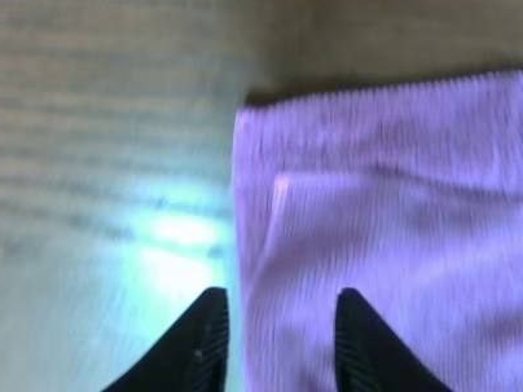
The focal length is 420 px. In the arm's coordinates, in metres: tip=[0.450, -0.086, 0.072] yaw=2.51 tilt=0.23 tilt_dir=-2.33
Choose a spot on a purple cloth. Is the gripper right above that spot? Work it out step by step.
Purple cloth: at (474, 197)
Spot straight below the gripper: (270, 199)
Error right in the image ≈ 0.085 m
Error up in the image ≈ 0.001 m
Image right, in the arm's axes = (cos(yaw), sin(yaw)) = (cos(2.51), sin(2.51)) = (-0.807, 0.590)
Image up, in the arm's axes = (-sin(yaw), cos(yaw)) = (-0.590, -0.807)
Move = error right × image right + error up × image up = 0.085 × (-0.807, 0.590) + 0.001 × (-0.590, -0.807) = (-0.069, 0.049) m
New position = tip + move = (0.450, -0.086) + (-0.069, 0.049) = (0.381, -0.037) m
Length of the move = √((-0.069)² + 0.049²) = 0.085 m
Lined up (within 0.02 m)? 0.085 ≥ 0.02, so no
